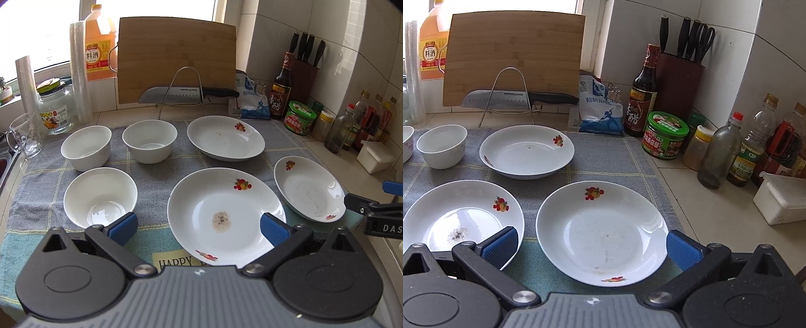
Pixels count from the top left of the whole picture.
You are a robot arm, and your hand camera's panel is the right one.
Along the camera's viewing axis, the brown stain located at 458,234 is two hundred sixty-nine millimetres out.
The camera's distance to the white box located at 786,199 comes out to three hundred ninety-five millimetres.
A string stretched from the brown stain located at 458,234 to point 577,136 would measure three hundred sixty millimetres.
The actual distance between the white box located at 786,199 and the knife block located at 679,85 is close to three hundred eighty-eight millimetres.
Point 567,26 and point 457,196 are four hundred fifty-five millimetres apart.
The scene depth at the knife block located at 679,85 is five hundred fifty-nine millimetres.
